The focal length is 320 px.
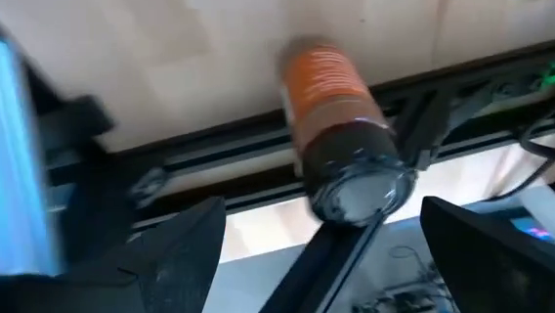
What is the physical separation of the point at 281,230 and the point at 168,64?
20.2cm

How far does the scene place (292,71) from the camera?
0.571 ft

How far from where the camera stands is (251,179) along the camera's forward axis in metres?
0.25

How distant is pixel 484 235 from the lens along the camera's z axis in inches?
2.87

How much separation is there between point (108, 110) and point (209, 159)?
6.9 cm

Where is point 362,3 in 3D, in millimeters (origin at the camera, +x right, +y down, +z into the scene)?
(47, -86, 173)

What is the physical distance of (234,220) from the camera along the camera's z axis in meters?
0.30

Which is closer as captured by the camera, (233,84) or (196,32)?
(196,32)

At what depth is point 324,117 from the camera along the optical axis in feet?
0.46

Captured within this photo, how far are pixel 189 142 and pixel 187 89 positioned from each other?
0.125 feet

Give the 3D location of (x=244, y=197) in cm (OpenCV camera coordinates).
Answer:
(-2.5, 3.2, 25.0)

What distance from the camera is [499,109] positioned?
0.23 metres

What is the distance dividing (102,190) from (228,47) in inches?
4.78

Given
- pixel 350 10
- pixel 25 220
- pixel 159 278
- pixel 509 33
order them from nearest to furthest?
1. pixel 159 278
2. pixel 25 220
3. pixel 350 10
4. pixel 509 33

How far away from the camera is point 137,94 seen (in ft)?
0.65

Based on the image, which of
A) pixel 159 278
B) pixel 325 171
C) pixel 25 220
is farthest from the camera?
pixel 25 220

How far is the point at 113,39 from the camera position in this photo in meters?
0.17

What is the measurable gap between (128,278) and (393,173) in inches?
3.92

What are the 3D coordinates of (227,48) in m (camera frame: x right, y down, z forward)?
(-0.029, -0.062, 0.183)

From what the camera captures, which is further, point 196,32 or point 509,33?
point 509,33

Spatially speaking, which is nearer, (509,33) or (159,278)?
(159,278)

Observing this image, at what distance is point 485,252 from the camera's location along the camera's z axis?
73mm
